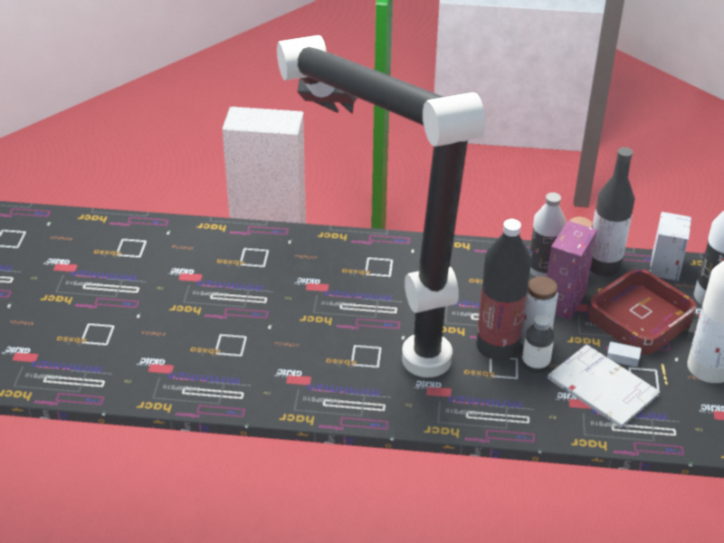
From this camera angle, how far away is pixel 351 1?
213.32 inches

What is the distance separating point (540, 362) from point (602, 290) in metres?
0.250

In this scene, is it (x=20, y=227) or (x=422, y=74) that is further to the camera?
(x=422, y=74)

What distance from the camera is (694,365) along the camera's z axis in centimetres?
233.1

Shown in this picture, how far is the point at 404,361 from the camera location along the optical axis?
233.9cm

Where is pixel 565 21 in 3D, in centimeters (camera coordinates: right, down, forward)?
(71.5, -88.1, 419.5)

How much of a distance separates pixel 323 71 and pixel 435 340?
0.553 m

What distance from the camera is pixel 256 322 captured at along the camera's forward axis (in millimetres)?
2443

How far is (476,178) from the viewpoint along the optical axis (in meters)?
4.411

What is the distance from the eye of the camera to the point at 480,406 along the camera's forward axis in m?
2.274

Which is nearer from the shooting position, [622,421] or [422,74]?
[622,421]

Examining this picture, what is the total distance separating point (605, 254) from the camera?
8.282ft

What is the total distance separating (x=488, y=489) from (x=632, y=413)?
3.710ft

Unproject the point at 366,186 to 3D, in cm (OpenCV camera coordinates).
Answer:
(1.5, -31.0, 436.5)

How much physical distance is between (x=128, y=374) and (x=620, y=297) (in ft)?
3.367

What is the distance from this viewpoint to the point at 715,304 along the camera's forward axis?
2215 mm

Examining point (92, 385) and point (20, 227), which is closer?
point (92, 385)
